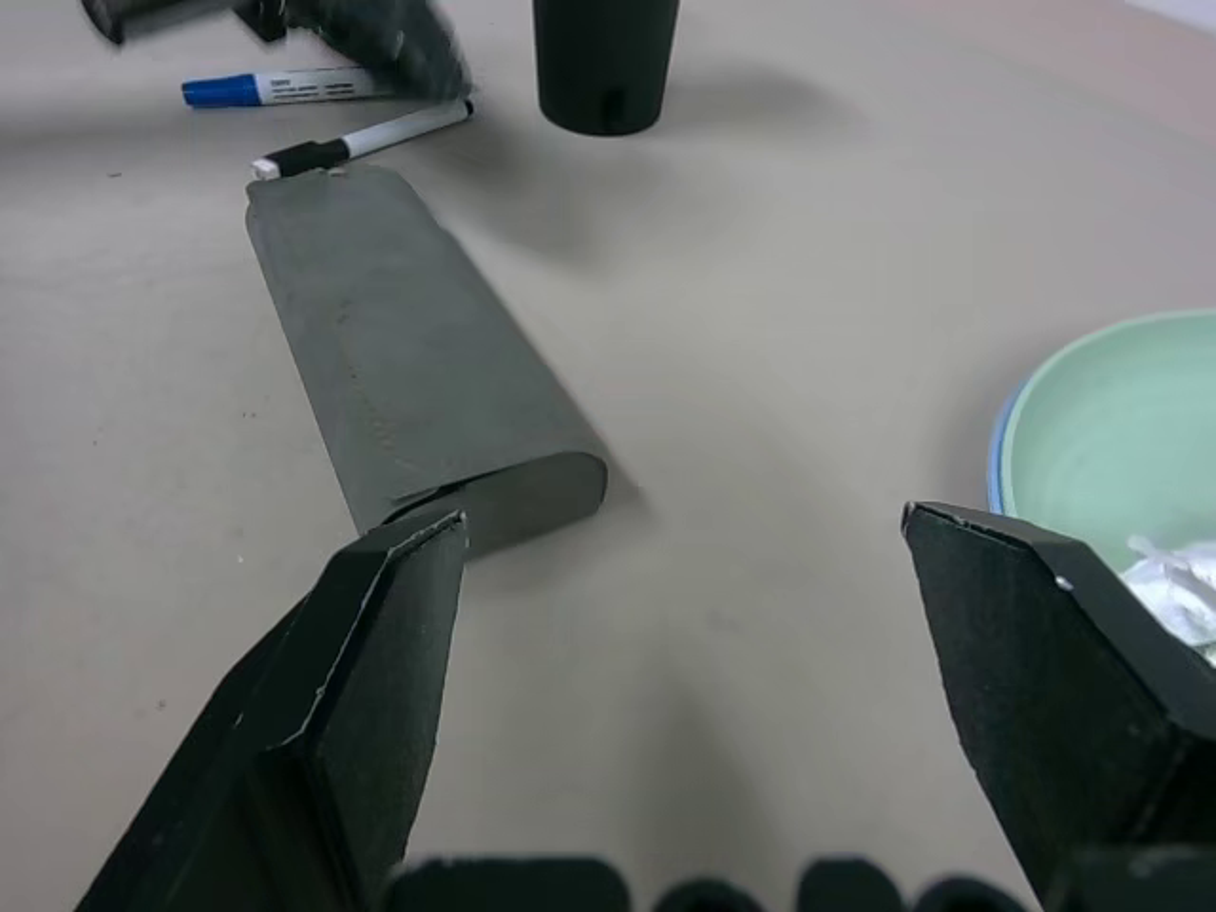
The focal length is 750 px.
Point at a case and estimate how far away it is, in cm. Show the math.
Location: (411, 361)
Edges: (307, 392), (510, 317)
Span in pixels = sqrt((510 - 307)**2 + (392 - 317)**2) = 216 px
True span ~ 5.6 cm
Distance from the camera = focal length * true span / span in pixels = 750 * 5.6 / 216 = 19.4 cm
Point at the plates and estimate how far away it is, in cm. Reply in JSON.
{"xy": [1102, 445], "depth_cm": 20.4}
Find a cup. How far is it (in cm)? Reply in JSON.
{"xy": [603, 56], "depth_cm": 31.1}
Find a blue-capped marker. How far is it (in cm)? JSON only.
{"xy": [287, 86], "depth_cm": 34.2}
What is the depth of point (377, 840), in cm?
7.0
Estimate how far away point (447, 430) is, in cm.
17.0
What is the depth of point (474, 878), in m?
0.051
